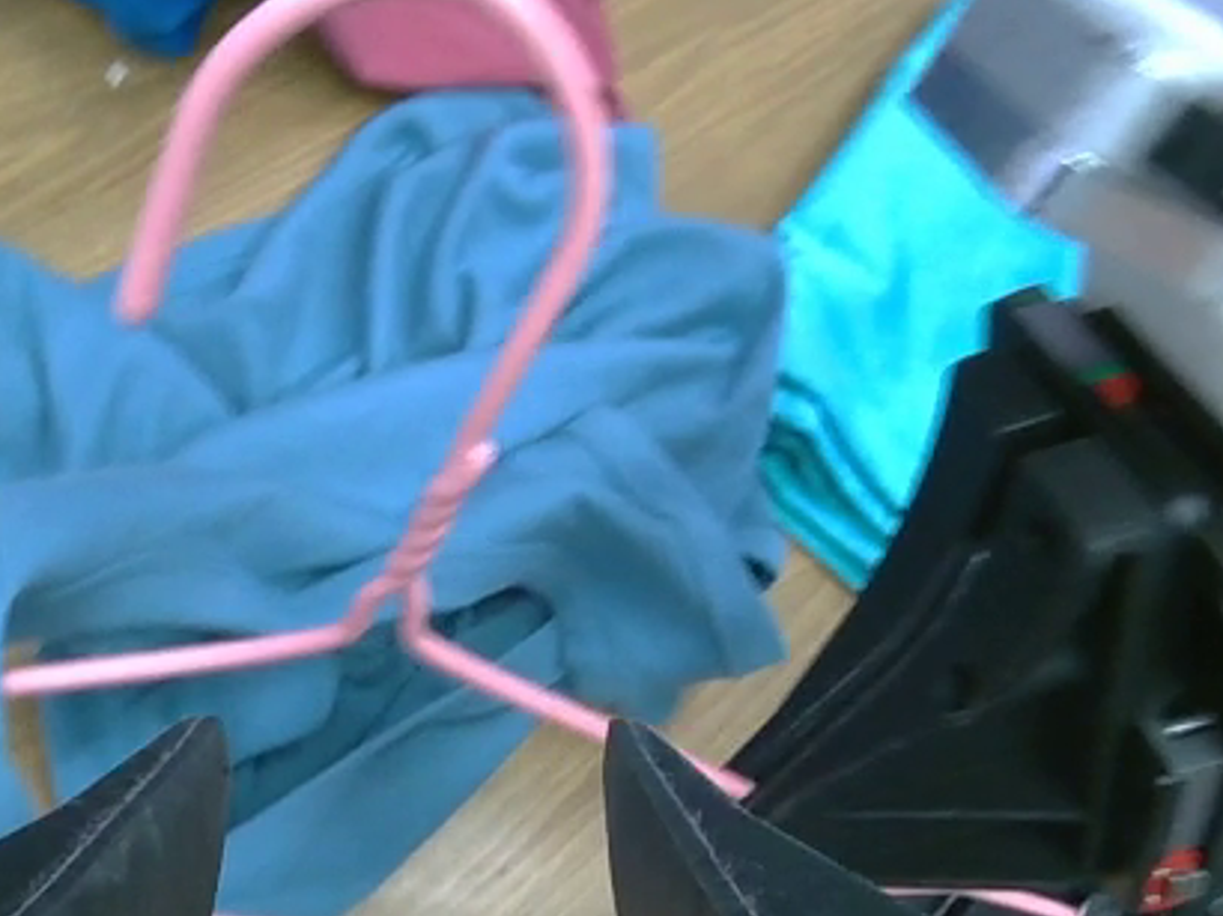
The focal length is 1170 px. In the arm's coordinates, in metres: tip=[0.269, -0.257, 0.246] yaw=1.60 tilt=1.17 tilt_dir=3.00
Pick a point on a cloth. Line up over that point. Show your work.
Cloth: pixel (314, 335)
Going straight down, the gripper lands at: (166, 842)
Offset right in the image: about 0.035 m
Offset up in the image: about 0.166 m
Image right, in the arm's axes = (cos(yaw), sin(yaw)) = (cos(1.60), sin(1.60)) = (-0.029, 1.000)
Image up, in the arm's axes = (-sin(yaw), cos(yaw)) = (-1.000, -0.029)
Move = offset right * image right + offset up * image up = 0.035 * (-0.029, 1.000) + 0.166 * (-1.000, -0.029) = (-0.167, 0.030) m
Goal = tip + move = (0.269, -0.257) + (-0.167, 0.030) = (0.102, -0.227) m
Length of the move = sqrt((-0.167)^2 + 0.030^2) = 0.170 m
Lined up already (within 0.02 m)? 0.170 >= 0.02, so no
